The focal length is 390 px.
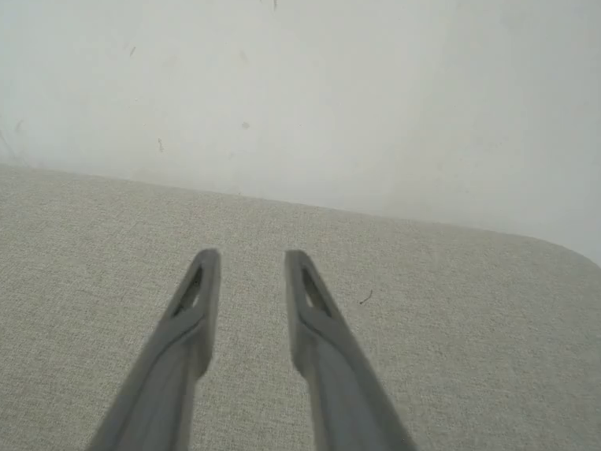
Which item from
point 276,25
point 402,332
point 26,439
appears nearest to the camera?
point 26,439

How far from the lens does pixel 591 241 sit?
2.001 feet

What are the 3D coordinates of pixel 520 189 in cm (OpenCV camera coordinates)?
(30.0, -5.0, 56.7)

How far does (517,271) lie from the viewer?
0.417 m

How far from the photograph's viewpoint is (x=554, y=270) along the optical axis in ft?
1.432

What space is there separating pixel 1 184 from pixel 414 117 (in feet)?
1.633

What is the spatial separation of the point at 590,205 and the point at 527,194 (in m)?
0.088

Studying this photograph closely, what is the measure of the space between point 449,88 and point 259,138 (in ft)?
0.808

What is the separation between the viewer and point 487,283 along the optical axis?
15.20 inches

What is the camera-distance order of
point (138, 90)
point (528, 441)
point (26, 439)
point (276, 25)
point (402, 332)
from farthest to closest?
point (138, 90) → point (276, 25) → point (402, 332) → point (528, 441) → point (26, 439)

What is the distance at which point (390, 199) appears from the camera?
586 mm

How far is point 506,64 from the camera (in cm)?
46.9

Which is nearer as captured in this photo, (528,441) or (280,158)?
(528,441)

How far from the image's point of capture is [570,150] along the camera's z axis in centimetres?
52.8

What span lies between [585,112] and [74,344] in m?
0.594

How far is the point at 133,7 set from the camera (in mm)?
442

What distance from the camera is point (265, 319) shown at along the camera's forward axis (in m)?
0.289

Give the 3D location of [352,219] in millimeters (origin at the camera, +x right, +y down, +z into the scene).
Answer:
(57, -7, 447)

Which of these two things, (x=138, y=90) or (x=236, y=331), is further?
(x=138, y=90)

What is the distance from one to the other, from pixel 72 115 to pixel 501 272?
0.583 meters

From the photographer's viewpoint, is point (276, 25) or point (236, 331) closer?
point (236, 331)

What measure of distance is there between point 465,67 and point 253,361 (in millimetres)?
415

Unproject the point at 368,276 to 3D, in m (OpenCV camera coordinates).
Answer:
(0.059, 0.045, 0.356)
